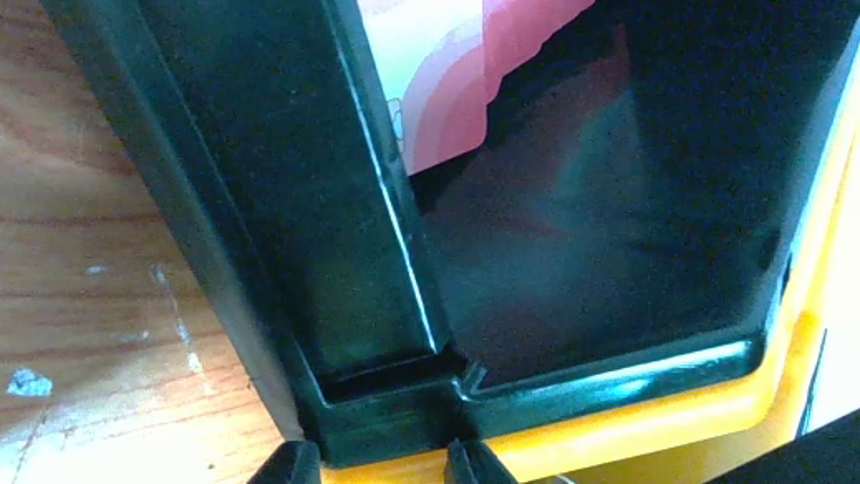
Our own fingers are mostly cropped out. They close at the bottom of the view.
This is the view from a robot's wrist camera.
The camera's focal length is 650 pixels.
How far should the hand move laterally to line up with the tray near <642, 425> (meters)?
From here, 0.037 m right.
